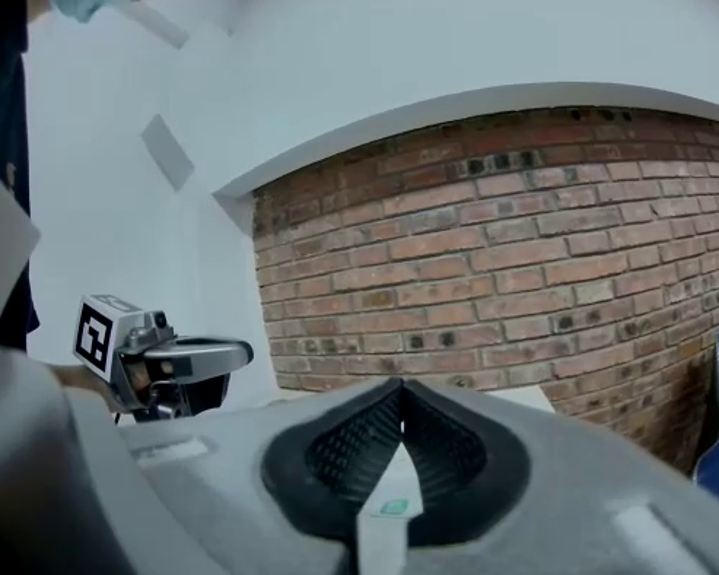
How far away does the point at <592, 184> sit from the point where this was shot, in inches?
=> About 12.6 inches.
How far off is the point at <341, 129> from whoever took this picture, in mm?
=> About 436 millimeters.
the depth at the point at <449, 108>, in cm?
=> About 37.0 centimeters.
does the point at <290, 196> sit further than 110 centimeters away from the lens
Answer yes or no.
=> No.
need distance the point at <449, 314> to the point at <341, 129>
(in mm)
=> About 505 millimeters.
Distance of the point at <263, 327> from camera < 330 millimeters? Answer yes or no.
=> No.
